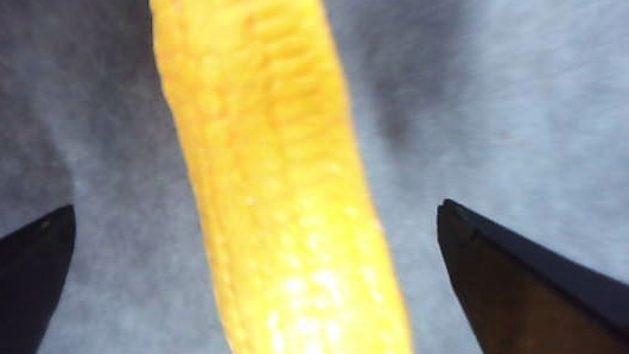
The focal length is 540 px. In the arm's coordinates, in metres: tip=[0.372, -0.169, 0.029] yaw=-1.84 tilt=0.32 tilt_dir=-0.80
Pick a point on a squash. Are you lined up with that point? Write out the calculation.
Squash: pixel (267, 146)
Where the gripper would land: (258, 220)
Offset right in the image ≈ -0.002 m
Offset up in the image ≈ 0.021 m
Image right, in the arm's axes = (cos(yaw), sin(yaw)) = (cos(-1.84), sin(-1.84)) = (-0.266, -0.964)
Image up, in the arm's axes = (-sin(yaw), cos(yaw)) = (0.964, -0.266)
Move = offset right × image right + offset up × image up = -0.002 × (-0.266, -0.964) + 0.021 × (0.964, -0.266) = (0.021, -0.004) m
Target = tip + move = (0.372, -0.169) + (0.021, -0.004) = (0.393, -0.173) m
Distance to move = √(0.021² + (-0.004)²) = 0.021 m
Lined up (within 0.02 m)? 0.021 ≥ 0.02, so no
